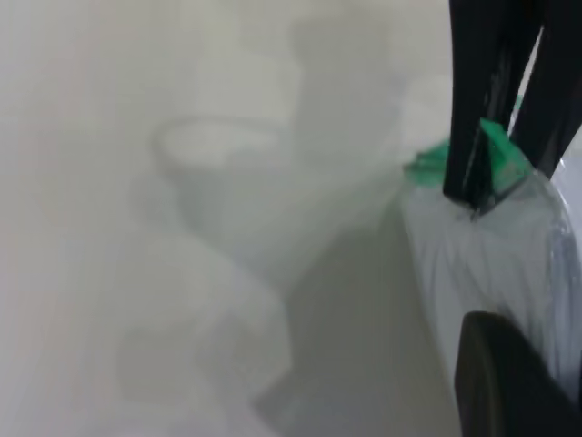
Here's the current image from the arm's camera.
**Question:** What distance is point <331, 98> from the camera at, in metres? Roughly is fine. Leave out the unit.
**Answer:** 0.34

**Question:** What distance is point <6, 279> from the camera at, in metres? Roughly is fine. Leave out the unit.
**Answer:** 0.25

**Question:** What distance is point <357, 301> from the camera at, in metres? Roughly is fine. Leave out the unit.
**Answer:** 0.27

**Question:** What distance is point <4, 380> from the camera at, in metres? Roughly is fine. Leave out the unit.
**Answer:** 0.23

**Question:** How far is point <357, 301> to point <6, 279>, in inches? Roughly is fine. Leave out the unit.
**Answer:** 6

